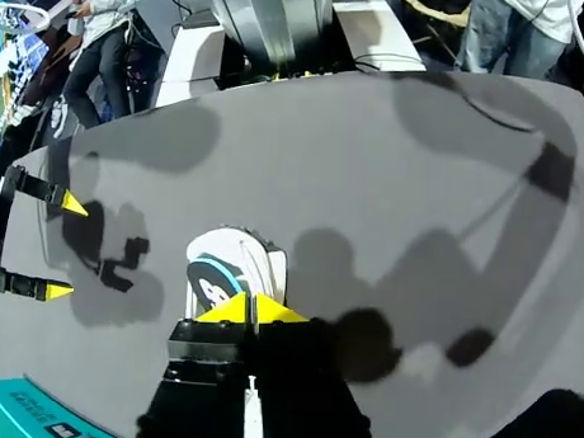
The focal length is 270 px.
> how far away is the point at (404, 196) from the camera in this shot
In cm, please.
roughly 32.0 cm
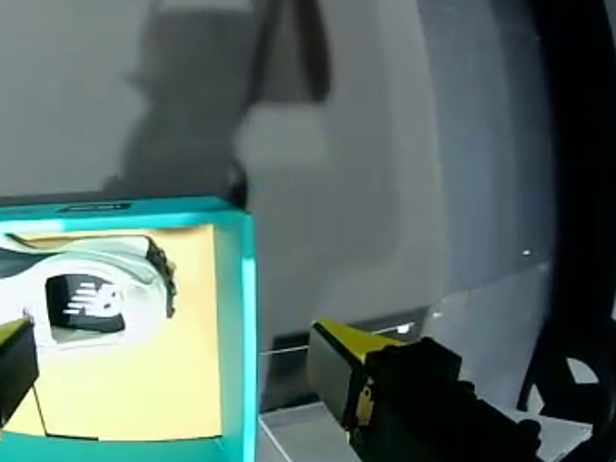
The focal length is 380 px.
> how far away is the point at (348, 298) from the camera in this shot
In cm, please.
roughly 43.6 cm
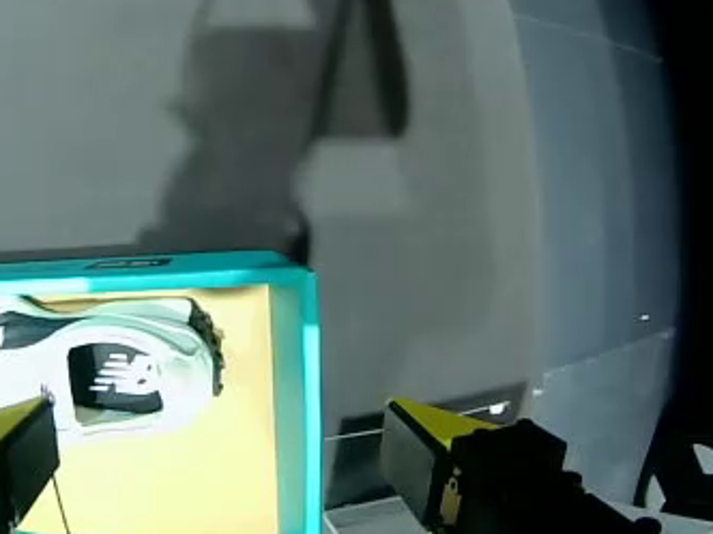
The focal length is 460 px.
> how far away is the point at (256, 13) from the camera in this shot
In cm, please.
roughly 34.6 cm
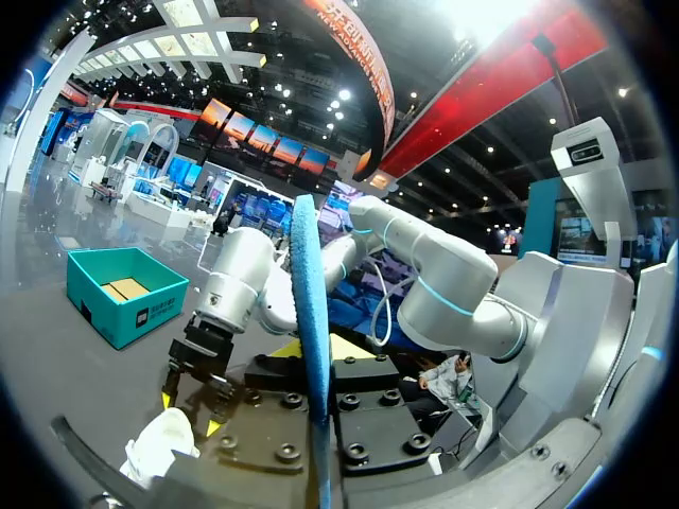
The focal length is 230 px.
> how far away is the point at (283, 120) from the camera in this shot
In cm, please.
roughly 611.4 cm
